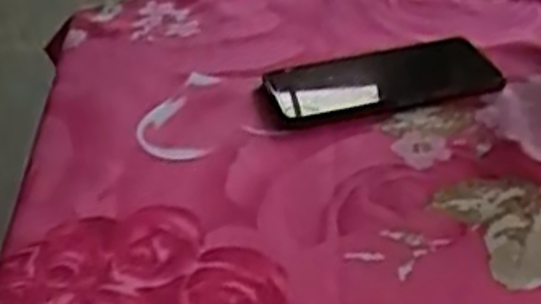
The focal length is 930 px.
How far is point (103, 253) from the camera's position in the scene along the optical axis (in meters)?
0.543

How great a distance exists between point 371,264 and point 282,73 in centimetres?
21.1

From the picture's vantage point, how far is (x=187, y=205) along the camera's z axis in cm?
58.0

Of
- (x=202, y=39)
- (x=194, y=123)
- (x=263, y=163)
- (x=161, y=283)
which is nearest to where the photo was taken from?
(x=161, y=283)

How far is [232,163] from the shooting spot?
1.967 ft

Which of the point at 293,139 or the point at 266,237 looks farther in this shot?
the point at 293,139

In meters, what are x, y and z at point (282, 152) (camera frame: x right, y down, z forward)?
(0.008, 0.000, 0.600)

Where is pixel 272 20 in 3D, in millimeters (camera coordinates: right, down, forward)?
(2, -109, 768)

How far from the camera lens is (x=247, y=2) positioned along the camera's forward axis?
79.8cm

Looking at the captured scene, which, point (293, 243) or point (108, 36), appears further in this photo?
point (108, 36)

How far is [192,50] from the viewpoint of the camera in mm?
743

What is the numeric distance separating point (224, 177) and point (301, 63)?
13.7 centimetres

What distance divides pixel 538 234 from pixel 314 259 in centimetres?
12.6

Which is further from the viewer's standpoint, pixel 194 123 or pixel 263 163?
pixel 194 123

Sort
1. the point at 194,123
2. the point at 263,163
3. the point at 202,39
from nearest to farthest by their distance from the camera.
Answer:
the point at 263,163, the point at 194,123, the point at 202,39

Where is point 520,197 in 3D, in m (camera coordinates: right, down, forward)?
(0.147, 0.026, 0.558)

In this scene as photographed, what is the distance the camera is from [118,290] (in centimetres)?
51.7

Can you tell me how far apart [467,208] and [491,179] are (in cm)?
3.3

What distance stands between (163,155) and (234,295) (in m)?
0.149

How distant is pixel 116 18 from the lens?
776mm

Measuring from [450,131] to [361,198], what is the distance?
0.296 feet

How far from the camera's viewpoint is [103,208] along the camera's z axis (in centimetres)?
58.3

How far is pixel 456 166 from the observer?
22.95 inches
